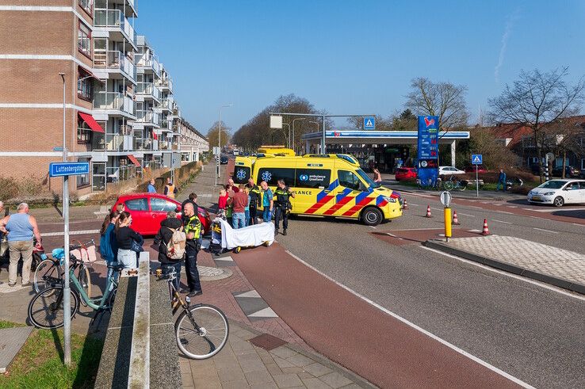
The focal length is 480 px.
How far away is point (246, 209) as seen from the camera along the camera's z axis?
14844 millimetres

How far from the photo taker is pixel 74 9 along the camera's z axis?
92.1 feet

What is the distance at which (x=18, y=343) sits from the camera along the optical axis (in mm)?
6266

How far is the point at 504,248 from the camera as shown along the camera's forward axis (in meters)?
13.0

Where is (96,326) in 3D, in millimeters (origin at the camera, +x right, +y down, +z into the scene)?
(-2836, 1914, 6973)

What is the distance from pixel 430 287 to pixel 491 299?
46.3 inches

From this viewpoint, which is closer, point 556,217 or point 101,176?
point 556,217

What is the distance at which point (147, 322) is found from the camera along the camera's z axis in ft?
14.9

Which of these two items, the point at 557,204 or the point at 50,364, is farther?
the point at 557,204

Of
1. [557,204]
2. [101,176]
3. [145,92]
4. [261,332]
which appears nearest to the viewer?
[261,332]

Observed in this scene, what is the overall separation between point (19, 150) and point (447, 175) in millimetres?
37816

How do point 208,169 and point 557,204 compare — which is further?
point 208,169

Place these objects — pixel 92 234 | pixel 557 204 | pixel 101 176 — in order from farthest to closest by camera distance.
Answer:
pixel 101 176, pixel 557 204, pixel 92 234

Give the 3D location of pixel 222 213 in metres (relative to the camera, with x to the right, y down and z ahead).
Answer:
(-2.22, 0.60, 15.29)

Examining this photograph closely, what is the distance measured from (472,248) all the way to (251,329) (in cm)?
795

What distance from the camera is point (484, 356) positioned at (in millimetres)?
6125

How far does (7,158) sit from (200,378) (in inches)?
1092

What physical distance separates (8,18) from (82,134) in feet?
24.8

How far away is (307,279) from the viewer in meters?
10.1

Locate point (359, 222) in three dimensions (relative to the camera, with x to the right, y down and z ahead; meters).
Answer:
(2.55, 1.06, 18.39)

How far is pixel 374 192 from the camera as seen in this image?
17750mm

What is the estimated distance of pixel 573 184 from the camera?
27062 millimetres

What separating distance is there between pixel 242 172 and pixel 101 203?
350 inches
